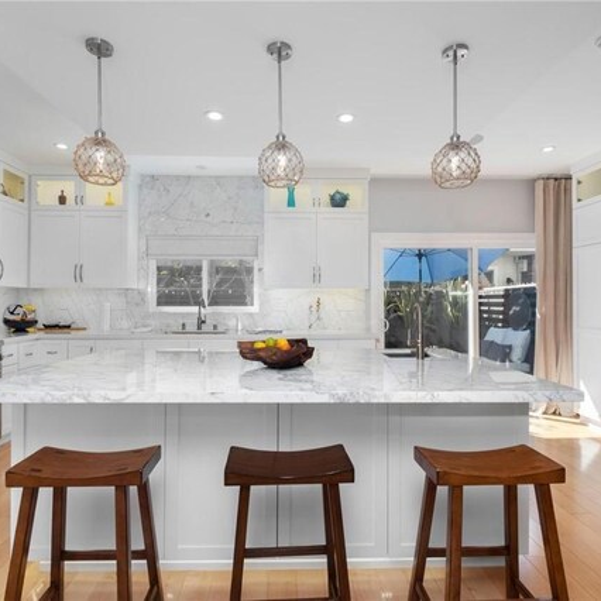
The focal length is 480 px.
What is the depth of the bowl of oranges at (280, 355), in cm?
223.2
